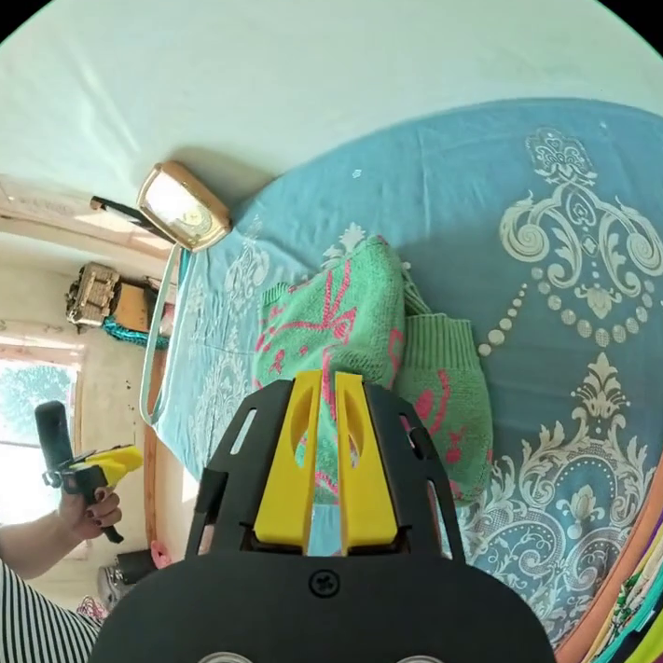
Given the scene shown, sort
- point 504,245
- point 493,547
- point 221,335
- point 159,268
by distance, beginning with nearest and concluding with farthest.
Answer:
point 493,547 → point 504,245 → point 221,335 → point 159,268

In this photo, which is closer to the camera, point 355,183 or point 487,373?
point 487,373

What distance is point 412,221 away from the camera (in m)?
0.41

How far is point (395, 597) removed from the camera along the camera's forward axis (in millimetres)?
33

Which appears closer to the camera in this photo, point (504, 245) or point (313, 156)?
point (504, 245)

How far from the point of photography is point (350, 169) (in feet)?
1.76

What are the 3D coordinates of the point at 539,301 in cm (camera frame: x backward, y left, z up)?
(-26.0, -24.9, 4.7)

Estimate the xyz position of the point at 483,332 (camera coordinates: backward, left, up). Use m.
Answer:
(-0.297, -0.190, 0.005)

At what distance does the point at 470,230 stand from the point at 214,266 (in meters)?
0.85

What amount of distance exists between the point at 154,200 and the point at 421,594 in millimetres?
1200

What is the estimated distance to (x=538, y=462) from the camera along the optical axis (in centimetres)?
21.0

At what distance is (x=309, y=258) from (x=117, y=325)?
2544 mm

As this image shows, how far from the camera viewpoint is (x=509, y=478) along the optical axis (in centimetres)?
22.5

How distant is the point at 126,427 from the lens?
254.5cm

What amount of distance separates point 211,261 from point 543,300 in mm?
1020

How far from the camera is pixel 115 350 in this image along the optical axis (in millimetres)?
2529

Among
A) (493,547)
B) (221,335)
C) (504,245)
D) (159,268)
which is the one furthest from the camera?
(159,268)

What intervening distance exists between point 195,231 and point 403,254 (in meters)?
0.95

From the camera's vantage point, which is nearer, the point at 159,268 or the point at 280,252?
the point at 280,252

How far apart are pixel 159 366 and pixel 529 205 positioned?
3.49m

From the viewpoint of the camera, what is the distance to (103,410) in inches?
92.62

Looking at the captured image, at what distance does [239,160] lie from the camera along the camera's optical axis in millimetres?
711

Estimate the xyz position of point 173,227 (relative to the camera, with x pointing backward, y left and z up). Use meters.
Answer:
(-0.980, 0.666, 0.476)
